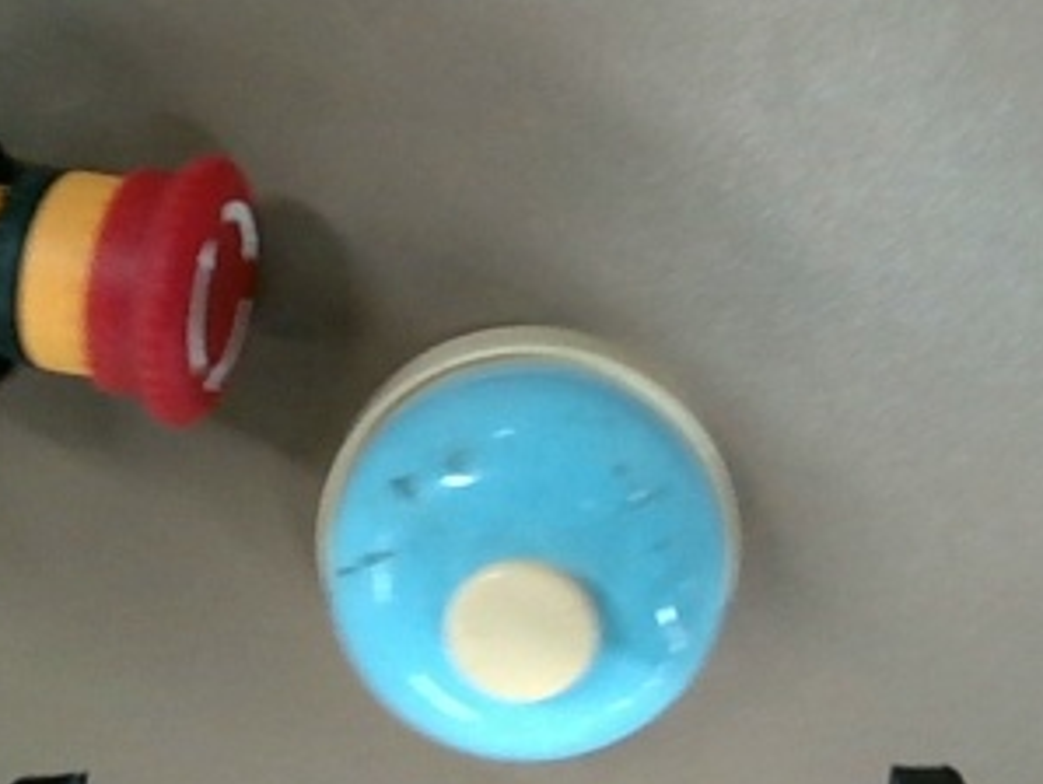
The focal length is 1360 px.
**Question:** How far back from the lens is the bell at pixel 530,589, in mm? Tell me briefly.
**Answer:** From the lens, the bell at pixel 530,589 is about 182mm away.

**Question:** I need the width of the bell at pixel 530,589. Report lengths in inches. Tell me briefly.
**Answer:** The bell at pixel 530,589 measures 2.4in across.

